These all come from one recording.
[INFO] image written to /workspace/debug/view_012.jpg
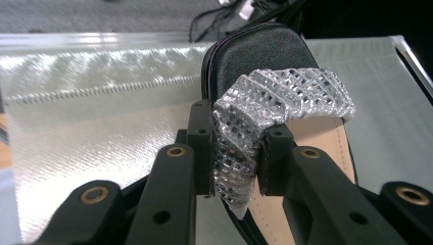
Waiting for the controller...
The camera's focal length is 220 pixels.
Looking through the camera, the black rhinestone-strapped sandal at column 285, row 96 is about 9.5 cm away.
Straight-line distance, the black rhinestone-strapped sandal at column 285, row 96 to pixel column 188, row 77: 7.7 cm.
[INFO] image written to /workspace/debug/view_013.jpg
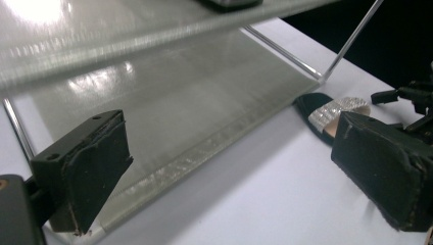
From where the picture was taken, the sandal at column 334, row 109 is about 33.4 cm away.
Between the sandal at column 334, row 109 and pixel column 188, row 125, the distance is 22.0 cm.
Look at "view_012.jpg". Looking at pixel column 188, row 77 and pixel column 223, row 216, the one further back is pixel column 188, row 77.
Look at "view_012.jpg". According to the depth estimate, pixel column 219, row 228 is 12.4 cm from the camera.
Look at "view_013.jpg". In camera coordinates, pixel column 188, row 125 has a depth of 31.4 cm.
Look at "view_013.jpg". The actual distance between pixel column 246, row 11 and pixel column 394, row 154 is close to 12.3 cm.
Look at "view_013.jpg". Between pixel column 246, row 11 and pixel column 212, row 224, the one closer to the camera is pixel column 246, row 11.
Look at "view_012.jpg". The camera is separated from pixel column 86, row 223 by 4.8 cm.
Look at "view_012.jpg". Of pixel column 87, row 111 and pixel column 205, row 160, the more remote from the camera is pixel column 87, row 111.
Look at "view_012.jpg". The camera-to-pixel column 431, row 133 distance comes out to 26.0 cm.
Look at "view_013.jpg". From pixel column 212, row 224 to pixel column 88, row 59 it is 20.3 cm.
